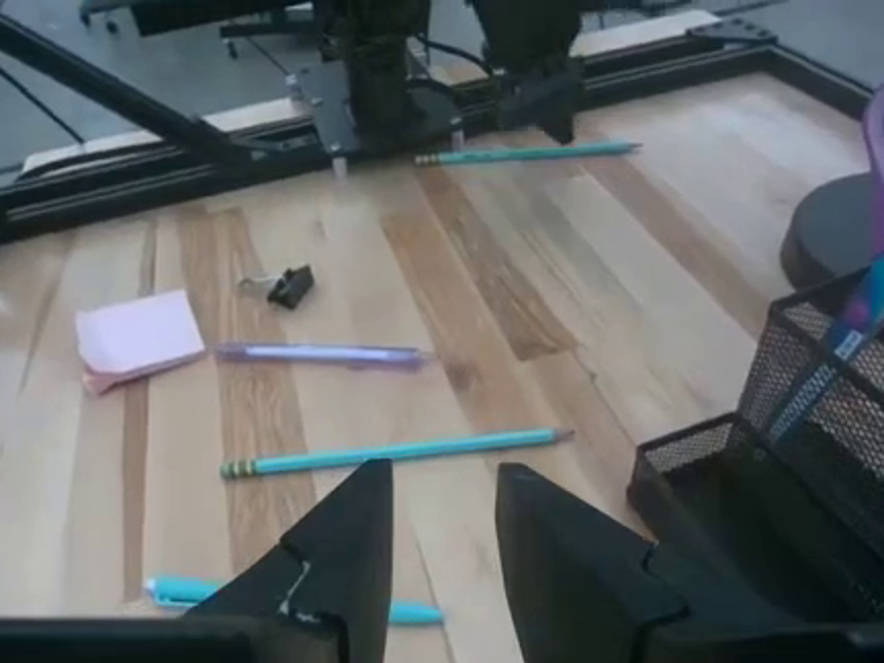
Moving straight at a fixed speed, which of the teal pen located at column 179, row 592 or the small black binder clip located at column 291, row 285 would take the camera fewer seconds to touch?
the teal pen
Which direction in the camera image, left or right, would you advise sending the gripper so it ends up nearer the teal pen located at column 179, row 592?
left
